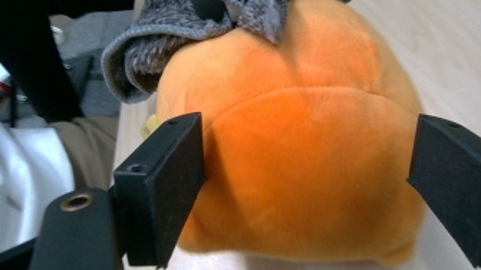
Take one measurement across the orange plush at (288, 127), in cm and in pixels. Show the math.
Real size ≈ 8.7 cm
Opposite edges: (285, 29), (294, 258)
Apparent size = √((294 - 285)² + (258 - 29)²) = 229 px
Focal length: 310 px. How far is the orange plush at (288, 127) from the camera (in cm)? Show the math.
Depth = focal length · real size / apparent size = 310 · 8.7 / 229 = 11.8 cm
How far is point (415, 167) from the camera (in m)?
0.095
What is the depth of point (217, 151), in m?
0.097
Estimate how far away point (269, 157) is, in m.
0.112
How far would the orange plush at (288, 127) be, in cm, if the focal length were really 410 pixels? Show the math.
Depth = focal length · real size / apparent size = 410 · 8.7 / 229 = 15.6 cm
